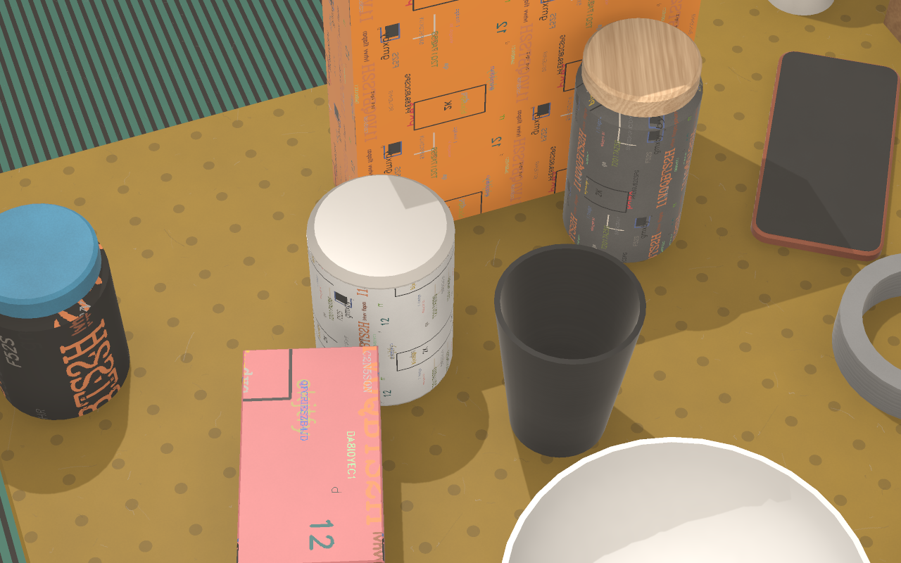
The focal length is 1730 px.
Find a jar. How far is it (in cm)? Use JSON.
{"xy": [632, 138], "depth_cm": 90.1}
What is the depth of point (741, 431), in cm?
91.9
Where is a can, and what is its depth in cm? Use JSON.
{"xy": [386, 279], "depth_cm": 84.2}
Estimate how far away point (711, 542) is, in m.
0.861
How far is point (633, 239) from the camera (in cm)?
96.6
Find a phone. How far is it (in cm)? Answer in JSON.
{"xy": [828, 157], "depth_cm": 103.1}
